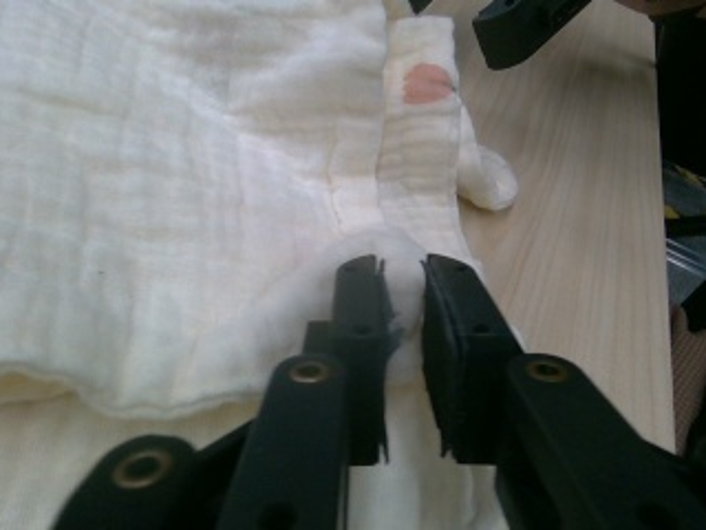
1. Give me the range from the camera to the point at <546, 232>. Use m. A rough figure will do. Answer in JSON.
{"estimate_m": 0.18}
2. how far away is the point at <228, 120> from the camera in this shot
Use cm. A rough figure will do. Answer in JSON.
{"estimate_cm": 13}
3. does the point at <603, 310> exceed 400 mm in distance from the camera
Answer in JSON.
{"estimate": false}
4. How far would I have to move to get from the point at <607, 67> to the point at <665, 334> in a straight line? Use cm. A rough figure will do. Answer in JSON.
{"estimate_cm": 18}
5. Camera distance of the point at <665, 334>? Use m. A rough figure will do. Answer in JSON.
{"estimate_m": 0.17}
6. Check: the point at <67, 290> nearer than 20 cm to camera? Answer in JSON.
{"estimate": true}
